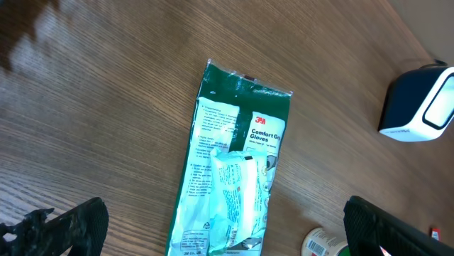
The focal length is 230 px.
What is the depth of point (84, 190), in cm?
23.6
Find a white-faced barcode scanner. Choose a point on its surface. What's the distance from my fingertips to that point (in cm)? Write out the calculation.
Where the fingertips would meet: pixel (224, 210), depth ≈ 9.5 cm
White-faced barcode scanner: pixel (418, 107), depth ≈ 35.5 cm
Forward = object depth - fingertip depth = 35.5 - 9.5 = 26.0 cm
Right of the fingertips ≈ 30.0 cm
Down from the fingertips ≈ -6.6 cm
Straight-line distance = √(forward² + right² + down²) = √(26.0² + 30.0² + (-6.6)²) = 40.2 cm
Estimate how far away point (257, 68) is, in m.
0.31
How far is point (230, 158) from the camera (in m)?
0.26
